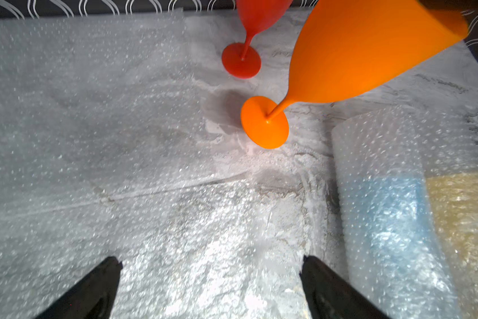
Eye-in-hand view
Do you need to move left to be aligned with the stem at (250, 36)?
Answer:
No.
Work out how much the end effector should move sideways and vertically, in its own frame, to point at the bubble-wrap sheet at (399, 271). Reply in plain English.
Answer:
Go 21.1 cm to the right and 11.3 cm down.
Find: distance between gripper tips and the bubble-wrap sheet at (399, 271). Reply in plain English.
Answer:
25.2 cm, roughly.
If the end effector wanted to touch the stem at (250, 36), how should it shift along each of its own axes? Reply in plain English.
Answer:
Using the gripper's own axes, the move from the fingertips to the stem at (250, 36) is 5.8 cm to the right, 11.9 cm up and 28.7 cm forward.
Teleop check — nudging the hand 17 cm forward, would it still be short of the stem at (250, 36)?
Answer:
Yes.
